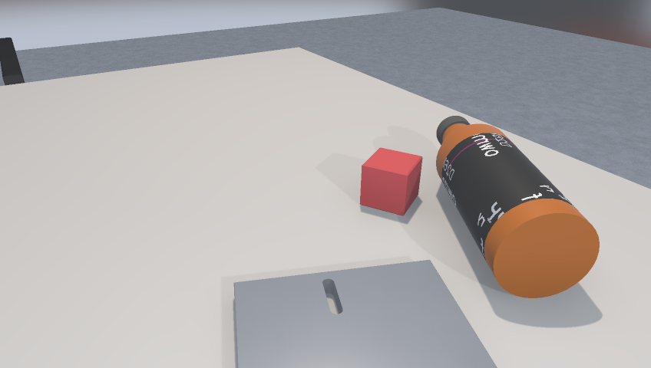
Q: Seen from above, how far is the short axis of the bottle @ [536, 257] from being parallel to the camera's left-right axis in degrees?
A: 3
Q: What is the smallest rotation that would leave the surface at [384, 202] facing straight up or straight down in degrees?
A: 90
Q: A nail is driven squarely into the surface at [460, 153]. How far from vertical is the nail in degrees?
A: 50
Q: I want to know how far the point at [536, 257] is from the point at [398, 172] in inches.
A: 4.4
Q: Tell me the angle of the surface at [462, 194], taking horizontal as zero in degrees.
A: 80
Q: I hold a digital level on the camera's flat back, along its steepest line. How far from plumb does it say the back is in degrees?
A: 29
